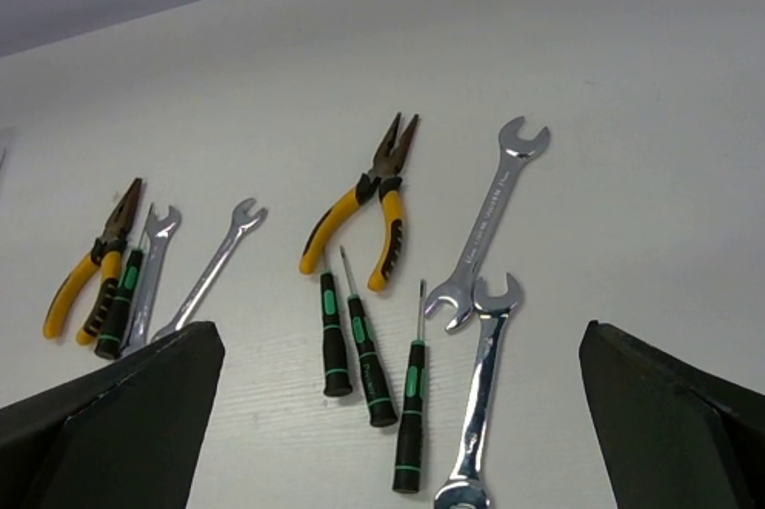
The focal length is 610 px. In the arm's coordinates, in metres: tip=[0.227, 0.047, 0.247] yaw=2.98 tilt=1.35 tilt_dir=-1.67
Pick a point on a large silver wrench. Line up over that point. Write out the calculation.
Large silver wrench: pixel (519, 149)
Going straight down, the gripper lands at: (513, 473)
Offset right in the image ≈ 0.026 m
Offset up in the image ≈ 0.233 m
Image right, in the arm's axes = (cos(yaw), sin(yaw)) = (cos(2.98), sin(2.98)) = (-0.987, 0.161)
Image up, in the arm's axes = (-sin(yaw), cos(yaw)) = (-0.161, -0.987)
Move = offset right × image right + offset up × image up = 0.026 × (-0.987, 0.161) + 0.233 × (-0.161, -0.987) = (-0.063, -0.226) m
Target = tip + move = (0.227, 0.047) + (-0.063, -0.226) = (0.164, -0.179) m
Length of the move = √((-0.063)² + (-0.226)²) = 0.235 m
Lined up before moving (within 0.02 m)? 0.235 ≥ 0.02, so no
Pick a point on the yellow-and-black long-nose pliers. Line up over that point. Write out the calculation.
Yellow-and-black long-nose pliers: pixel (382, 180)
Going straight down, the gripper lands at: (513, 473)
Offset right in the image ≈ -0.081 m
Offset up in the image ≈ 0.220 m
Image right, in the arm's axes = (cos(yaw), sin(yaw)) = (cos(2.98), sin(2.98)) = (-0.987, 0.161)
Image up, in the arm's axes = (-sin(yaw), cos(yaw)) = (-0.161, -0.987)
Move = offset right × image right + offset up × image up = -0.081 × (-0.987, 0.161) + 0.220 × (-0.161, -0.987) = (0.045, -0.230) m
Target = tip + move = (0.227, 0.047) + (0.045, -0.230) = (0.272, -0.183) m
Length of the move = √(0.045² + (-0.230)²) = 0.234 m
Lined up before moving (within 0.02 m)? 0.234 ≥ 0.02, so no
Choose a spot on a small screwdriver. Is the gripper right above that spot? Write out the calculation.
Small screwdriver: pixel (410, 431)
Going straight down, the gripper lands at: (513, 473)
Offset right in the image ≈ -0.060 m
Offset up in the image ≈ 0.026 m
Image right, in the arm's axes = (cos(yaw), sin(yaw)) = (cos(2.98), sin(2.98)) = (-0.987, 0.161)
Image up, in the arm's axes = (-sin(yaw), cos(yaw)) = (-0.161, -0.987)
Move = offset right × image right + offset up × image up = -0.060 × (-0.987, 0.161) + 0.026 × (-0.161, -0.987) = (0.055, -0.035) m
Target = tip + move = (0.227, 0.047) + (0.055, -0.035) = (0.282, 0.012) m
Length of the move = √(0.055² + (-0.035)²) = 0.065 m
Lined up (within 0.02 m)? 0.065 ≥ 0.02, so no
